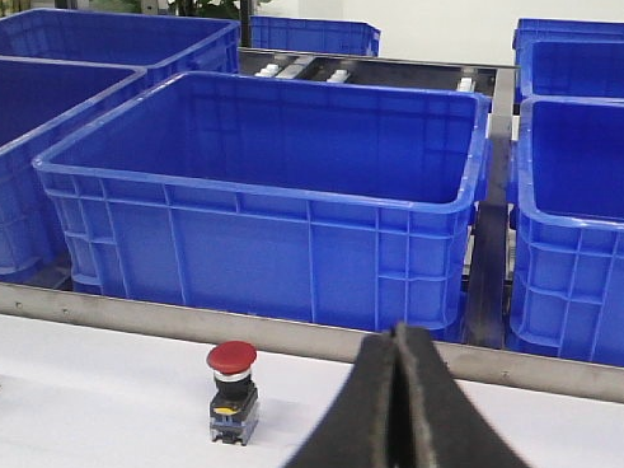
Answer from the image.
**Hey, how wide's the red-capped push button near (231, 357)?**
Roughly 3.6 cm.

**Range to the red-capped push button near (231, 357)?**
Maybe 49.3 cm.

